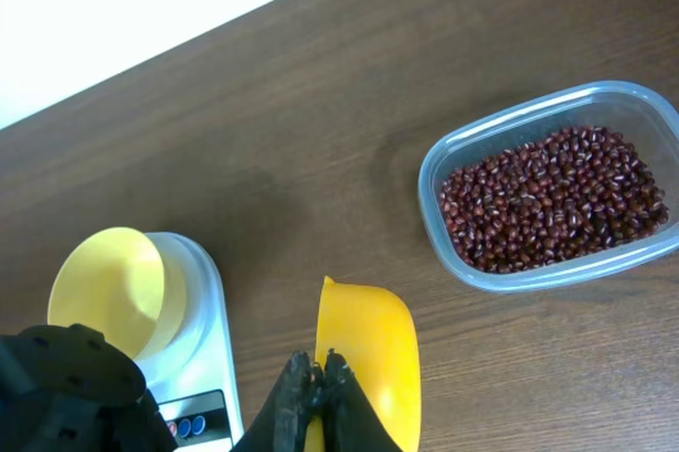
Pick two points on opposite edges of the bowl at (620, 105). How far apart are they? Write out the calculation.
Real size ≈ 12.2 cm
Opposite edges: (536, 100), (595, 277)
Size in pixels = √((595 − 536)² + (277 − 100)²) = 187 px
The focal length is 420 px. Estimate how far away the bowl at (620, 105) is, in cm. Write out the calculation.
Depth = focal length × real size / size in pixels = 420 × 12.2 / 187 = 27.4 cm
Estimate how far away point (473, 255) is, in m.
0.29
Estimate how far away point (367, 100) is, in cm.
41.3
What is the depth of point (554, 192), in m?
0.29
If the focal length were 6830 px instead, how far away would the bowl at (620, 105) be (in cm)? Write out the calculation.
Depth = focal length × real size / size in pixels = 6830 × 12.2 / 187 = 445.6 cm
